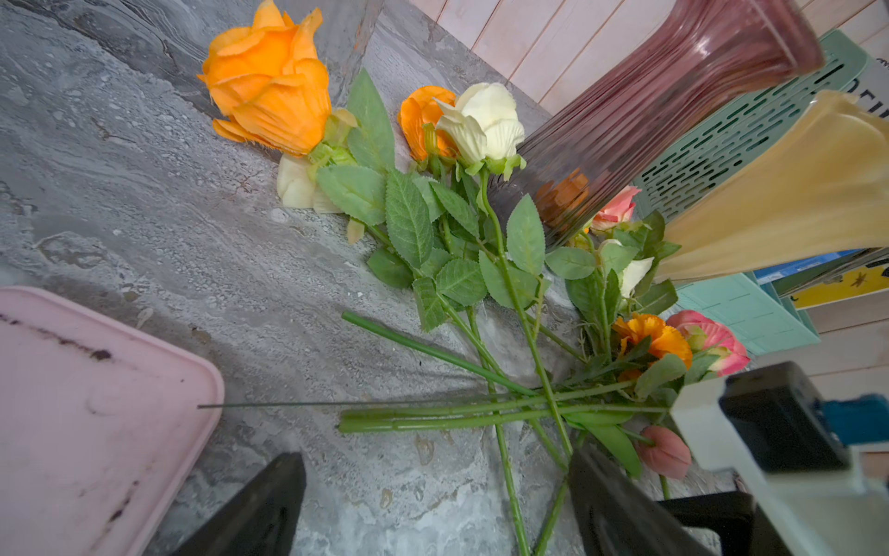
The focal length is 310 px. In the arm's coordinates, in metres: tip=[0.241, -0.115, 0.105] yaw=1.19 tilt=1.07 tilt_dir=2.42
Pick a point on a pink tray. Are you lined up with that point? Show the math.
Pink tray: pixel (106, 431)
Going straight down, the gripper lands at: (345, 464)
Gap right in the picture ≈ -0.094 m
Gap up in the picture ≈ 0.009 m
Picture right, in the arm's axes = (cos(yaw), sin(yaw)) = (cos(1.19), sin(1.19)) = (0.372, 0.928)
Picture up, in the arm's axes = (-sin(yaw), cos(yaw)) = (-0.928, 0.372)
Move = gap right × picture right + gap up × picture up = -0.094 × (0.372, 0.928) + 0.009 × (-0.928, 0.372) = (-0.043, -0.084) m
New position = tip + move = (0.241, -0.115) + (-0.043, -0.084) = (0.198, -0.199) m
Length of the move = √((-0.043)² + (-0.084)²) = 0.094 m
Lined up (within 0.02 m)? 0.094 ≥ 0.02, so no
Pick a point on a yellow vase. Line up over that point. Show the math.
Yellow vase: pixel (804, 203)
Going straight down, the gripper lands at: (345, 464)
Gap right in the picture ≈ 0.309 m
Gap up in the picture ≈ 0.176 m
Picture right, in the arm's axes = (cos(yaw), sin(yaw)) = (cos(1.19), sin(1.19)) = (0.372, 0.928)
Picture up, in the arm's axes = (-sin(yaw), cos(yaw)) = (-0.928, 0.372)
Move = gap right × picture right + gap up × picture up = 0.309 × (0.372, 0.928) + 0.176 × (-0.928, 0.372) = (-0.048, 0.352) m
New position = tip + move = (0.241, -0.115) + (-0.048, 0.352) = (0.193, 0.237) m
Length of the move = √((-0.048)² + 0.352²) = 0.355 m
Lined up before moving (within 0.02 m)? 0.355 ≥ 0.02, so no
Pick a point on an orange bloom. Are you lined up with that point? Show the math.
Orange bloom: pixel (264, 76)
Going straight down, the gripper lands at: (345, 464)
Gap right in the picture ≈ -0.081 m
Gap up in the picture ≈ 0.143 m
Picture right, in the arm's axes = (cos(yaw), sin(yaw)) = (cos(1.19), sin(1.19)) = (0.372, 0.928)
Picture up, in the arm's axes = (-sin(yaw), cos(yaw)) = (-0.928, 0.372)
Move = gap right × picture right + gap up × picture up = -0.081 × (0.372, 0.928) + 0.143 × (-0.928, 0.372) = (-0.163, -0.022) m
New position = tip + move = (0.241, -0.115) + (-0.163, -0.022) = (0.078, -0.137) m
Length of the move = √((-0.163)² + (-0.022)²) = 0.164 m
Lined up (within 0.02 m)? 0.164 ≥ 0.02, so no
